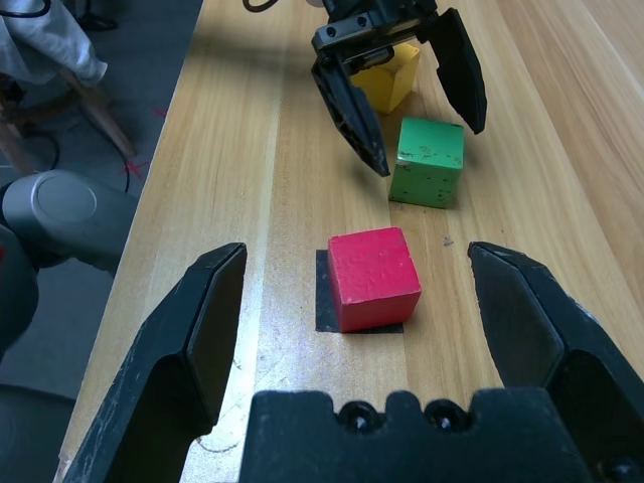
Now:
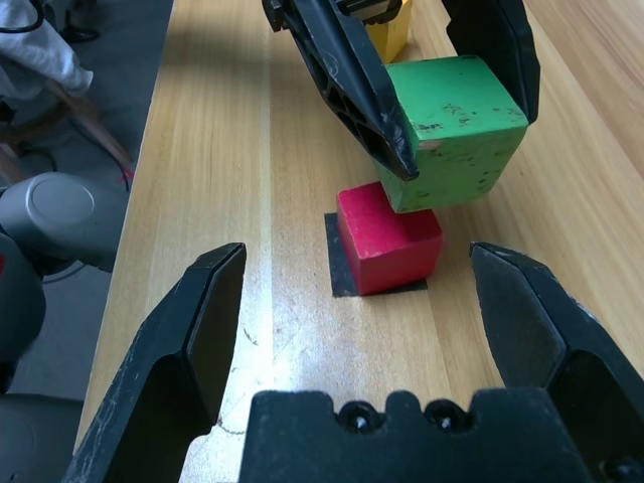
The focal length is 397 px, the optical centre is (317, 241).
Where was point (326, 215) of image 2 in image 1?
[318, 252]
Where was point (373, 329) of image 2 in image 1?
[349, 366]
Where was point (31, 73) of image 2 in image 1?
[46, 60]
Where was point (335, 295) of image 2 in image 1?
[318, 329]
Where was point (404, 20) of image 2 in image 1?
[411, 70]
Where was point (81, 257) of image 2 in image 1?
[78, 254]
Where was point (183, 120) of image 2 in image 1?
[193, 142]
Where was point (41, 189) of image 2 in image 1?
[47, 187]
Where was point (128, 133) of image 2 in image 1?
[135, 126]
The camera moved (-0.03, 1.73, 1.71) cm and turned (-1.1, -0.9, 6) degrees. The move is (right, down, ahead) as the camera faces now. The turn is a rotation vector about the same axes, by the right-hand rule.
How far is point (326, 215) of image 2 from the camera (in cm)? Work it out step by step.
Match in image 1: (318, 252)
Lens distortion: small
Without the rotation = (318, 252) rotated by (1.1, 0.9, -6) degrees = (325, 244)
Shift in y = 244 - 215 = 29 px
Pixels from centre = 244 - 241 = 3 px
Depth = (focal length · move down - pixels from centre · move ahead) / shift = (397 · 1.73 - 3 · 1.71) / 29 = (686.81 - 5.13) / 29 = 681.68 / 29 = 23.5 cm
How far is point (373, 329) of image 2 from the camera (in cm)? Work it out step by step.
Match in image 1: (349, 366)
Lens distortion: small
Without the rotation = (349, 366) rotated by (1.1, 0.9, -6) degrees = (368, 354)
Shift in y = 354 - 329 = 25 px
Pixels from centre = 354 - 241 = 113 px
Depth = (focal length · move down - pixels from centre · move ahead) / shift = (397 · 1.73 - 113 · 1.71) / 25 = (686.81 - 193.23) / 25 = 493.58 / 25 = 19.7 cm
